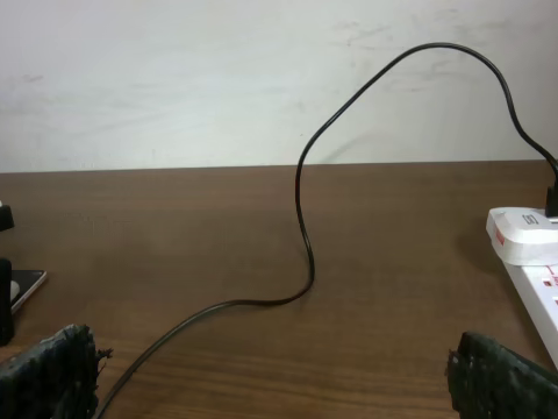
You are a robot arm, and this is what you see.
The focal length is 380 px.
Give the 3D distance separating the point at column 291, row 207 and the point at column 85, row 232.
About 11.0 inches
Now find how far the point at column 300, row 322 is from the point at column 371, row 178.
About 11.9 inches
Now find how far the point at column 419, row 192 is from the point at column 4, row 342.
About 19.4 inches
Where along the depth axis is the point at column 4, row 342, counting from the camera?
About 12.9 inches
